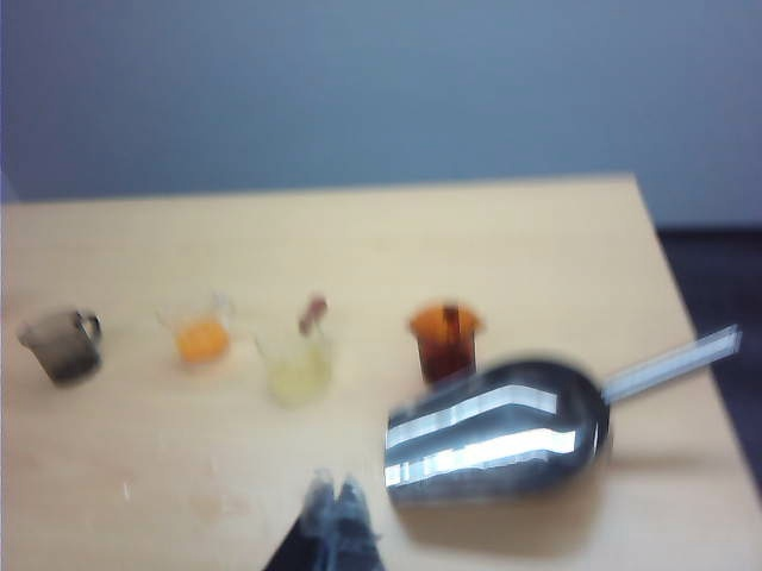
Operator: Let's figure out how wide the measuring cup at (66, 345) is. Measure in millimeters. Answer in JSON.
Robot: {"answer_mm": 78}
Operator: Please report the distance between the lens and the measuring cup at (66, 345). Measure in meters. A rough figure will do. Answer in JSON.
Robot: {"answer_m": 0.57}
